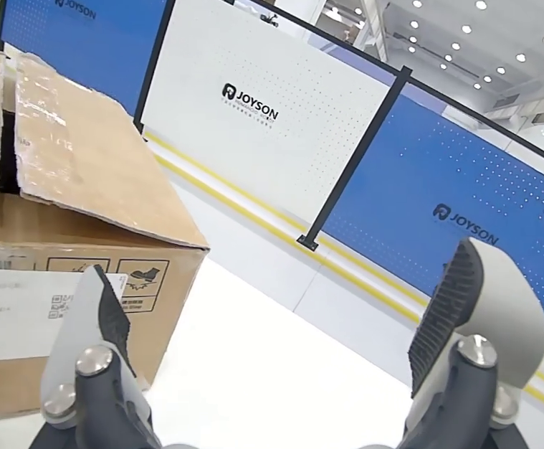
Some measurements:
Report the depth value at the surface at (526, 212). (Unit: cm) 182
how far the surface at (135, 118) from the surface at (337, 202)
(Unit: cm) 158
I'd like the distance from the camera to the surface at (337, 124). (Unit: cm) 212
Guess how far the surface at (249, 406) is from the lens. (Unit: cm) 35
